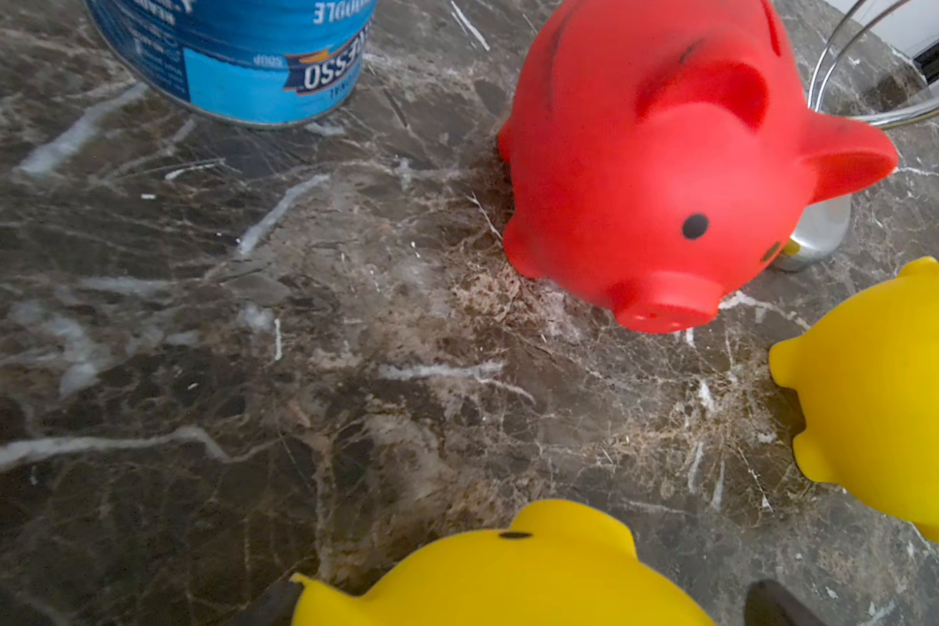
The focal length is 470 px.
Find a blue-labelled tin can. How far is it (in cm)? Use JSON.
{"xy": [230, 10], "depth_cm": 12.2}
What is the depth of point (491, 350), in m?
0.184
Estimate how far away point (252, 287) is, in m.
0.148
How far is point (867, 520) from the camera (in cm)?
27.7
